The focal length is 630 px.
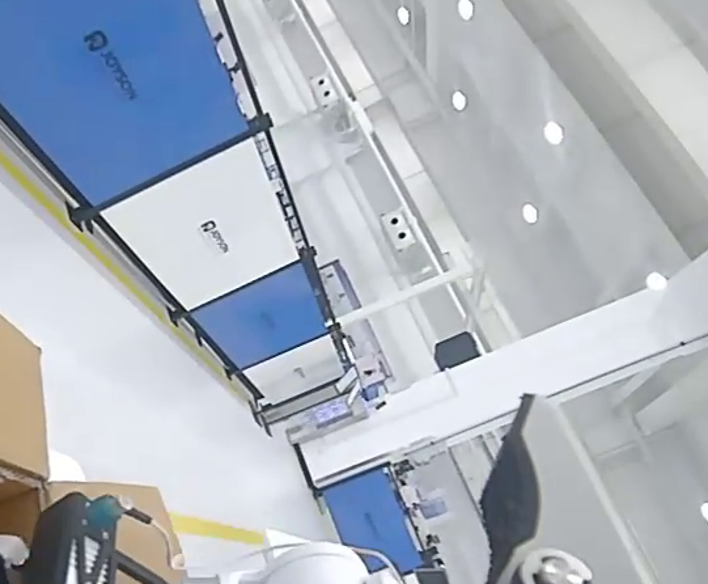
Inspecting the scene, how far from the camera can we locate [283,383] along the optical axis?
5.73m

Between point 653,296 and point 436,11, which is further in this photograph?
point 436,11

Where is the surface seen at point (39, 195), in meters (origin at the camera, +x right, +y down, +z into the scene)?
(-1.463, -0.478, 2.795)

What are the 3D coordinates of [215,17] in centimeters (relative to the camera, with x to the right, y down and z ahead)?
(-56.8, -113.0, 264.2)

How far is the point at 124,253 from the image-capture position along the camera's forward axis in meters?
3.58

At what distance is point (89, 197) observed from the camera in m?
3.10

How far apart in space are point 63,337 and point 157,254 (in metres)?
1.29

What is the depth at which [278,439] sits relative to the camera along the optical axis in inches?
247.81

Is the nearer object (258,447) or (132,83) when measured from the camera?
(132,83)

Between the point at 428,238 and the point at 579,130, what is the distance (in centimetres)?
186.8

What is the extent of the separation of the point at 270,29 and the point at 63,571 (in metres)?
8.15

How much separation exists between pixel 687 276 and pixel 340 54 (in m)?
4.60

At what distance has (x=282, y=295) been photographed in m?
4.63

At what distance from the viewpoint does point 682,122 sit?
5796 mm

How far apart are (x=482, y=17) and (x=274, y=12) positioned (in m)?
2.35

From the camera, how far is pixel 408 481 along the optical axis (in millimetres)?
6977

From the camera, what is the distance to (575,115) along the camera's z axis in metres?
6.68

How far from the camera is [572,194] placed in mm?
6833

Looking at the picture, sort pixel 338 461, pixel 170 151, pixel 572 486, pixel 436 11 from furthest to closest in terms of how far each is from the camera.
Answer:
1. pixel 436 11
2. pixel 338 461
3. pixel 170 151
4. pixel 572 486

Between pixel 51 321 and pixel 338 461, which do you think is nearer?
pixel 51 321

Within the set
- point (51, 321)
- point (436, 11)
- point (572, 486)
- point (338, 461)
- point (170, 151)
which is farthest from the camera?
point (436, 11)

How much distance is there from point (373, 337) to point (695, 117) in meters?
3.48

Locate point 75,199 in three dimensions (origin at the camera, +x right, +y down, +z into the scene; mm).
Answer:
(-1410, -495, 3076)
